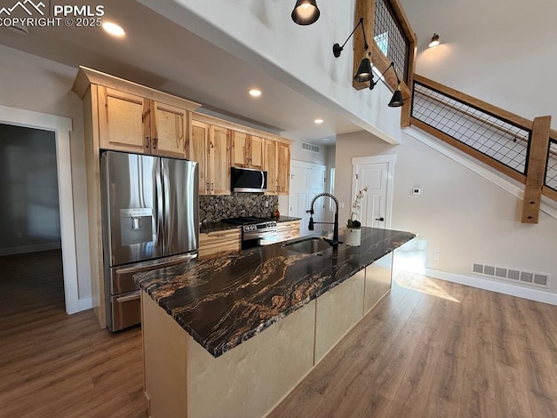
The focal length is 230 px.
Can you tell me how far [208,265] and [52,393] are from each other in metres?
1.39

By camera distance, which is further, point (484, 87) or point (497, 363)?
point (484, 87)

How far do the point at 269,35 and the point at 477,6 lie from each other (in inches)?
200

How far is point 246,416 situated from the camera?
51.7 inches

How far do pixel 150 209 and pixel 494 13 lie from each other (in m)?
6.26

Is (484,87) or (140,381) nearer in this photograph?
(140,381)

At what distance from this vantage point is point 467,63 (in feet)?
14.0

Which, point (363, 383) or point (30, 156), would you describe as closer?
point (363, 383)

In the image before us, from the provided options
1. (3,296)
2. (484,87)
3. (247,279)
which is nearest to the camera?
(247,279)

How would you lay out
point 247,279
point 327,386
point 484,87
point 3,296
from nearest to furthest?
point 247,279 → point 327,386 → point 3,296 → point 484,87

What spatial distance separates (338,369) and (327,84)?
2.42 metres

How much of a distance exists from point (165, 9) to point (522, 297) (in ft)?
16.5

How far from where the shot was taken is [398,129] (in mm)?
4104

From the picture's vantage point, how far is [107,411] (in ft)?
4.87

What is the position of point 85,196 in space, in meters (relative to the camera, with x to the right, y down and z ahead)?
(-2.21, -0.15, 2.65)

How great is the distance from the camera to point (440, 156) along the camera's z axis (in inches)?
153

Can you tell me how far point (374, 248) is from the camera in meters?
2.22

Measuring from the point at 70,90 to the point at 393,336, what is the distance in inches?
167

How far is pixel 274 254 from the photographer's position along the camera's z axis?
1950mm

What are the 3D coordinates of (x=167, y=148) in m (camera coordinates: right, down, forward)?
(-1.23, -0.67, 2.57)

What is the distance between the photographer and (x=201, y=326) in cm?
89

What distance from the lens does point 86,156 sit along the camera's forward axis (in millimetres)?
2550

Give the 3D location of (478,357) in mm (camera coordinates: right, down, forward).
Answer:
(1759, 1302, 2061)
